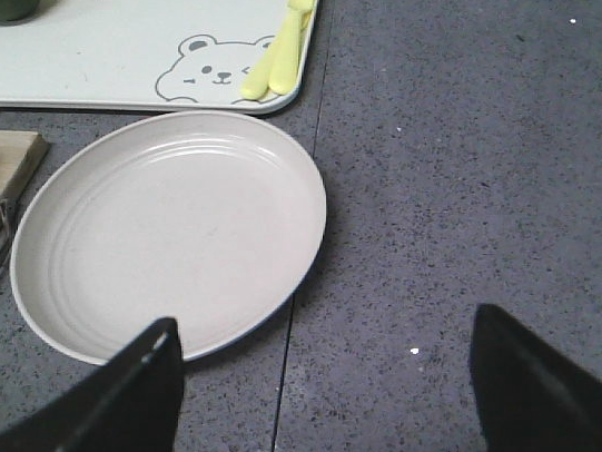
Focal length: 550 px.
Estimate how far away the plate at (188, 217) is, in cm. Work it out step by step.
Actual span ≈ 19.5 cm
Edges: (13, 244), (323, 228)
Apparent span = √((323 - 13)² + (244 - 228)²) = 310 px
Depth = focal length · actual span / apparent span = 550 · 19.5 / 310 = 34.6 cm
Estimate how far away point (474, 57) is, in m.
0.47
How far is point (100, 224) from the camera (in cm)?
38.1
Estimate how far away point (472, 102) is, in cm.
43.4
